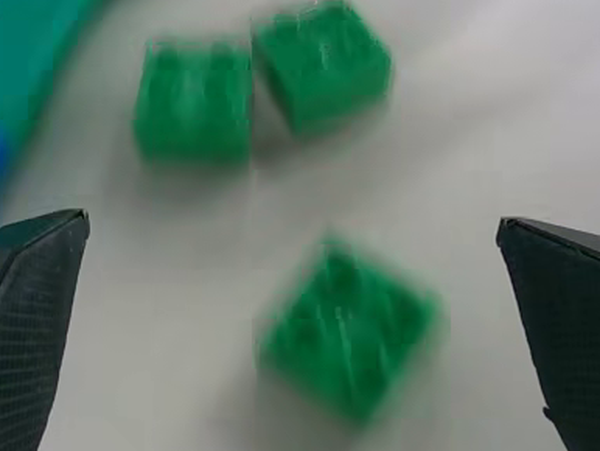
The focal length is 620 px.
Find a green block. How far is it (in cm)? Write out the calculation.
Position in the image: (325, 66)
Edges: (269, 84), (374, 37)
Span in pixels = sqrt((374 - 269)^2 + (84 - 37)^2) = 115 px
Real span ≈ 3.3 cm
Distance = focal length * real span / span in pixels = 620 * 3.3 / 115 = 17.8 cm
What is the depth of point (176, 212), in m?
0.169
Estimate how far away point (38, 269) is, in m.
0.080
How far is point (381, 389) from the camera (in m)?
0.126
